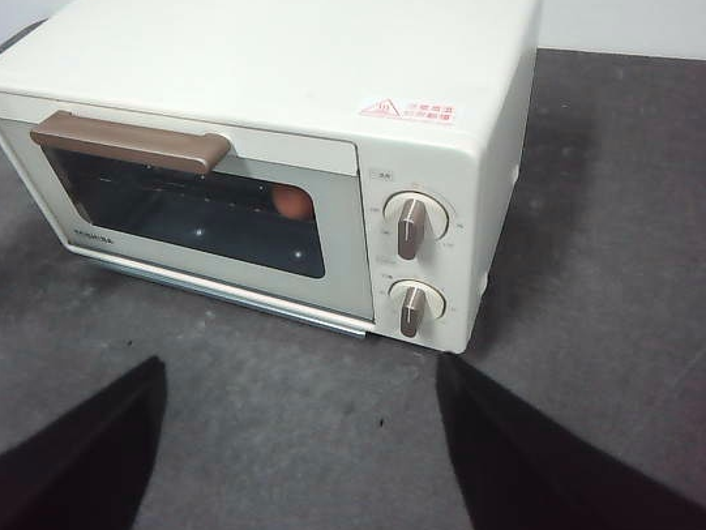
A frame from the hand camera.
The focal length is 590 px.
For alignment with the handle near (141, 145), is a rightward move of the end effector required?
No.
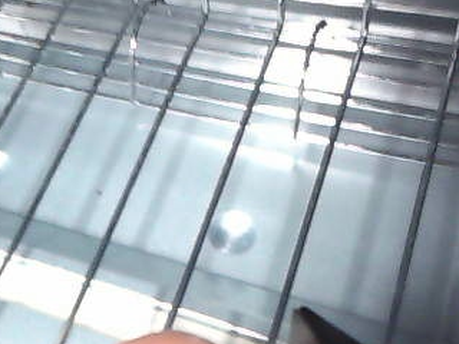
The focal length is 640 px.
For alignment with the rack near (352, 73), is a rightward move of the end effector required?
Yes.
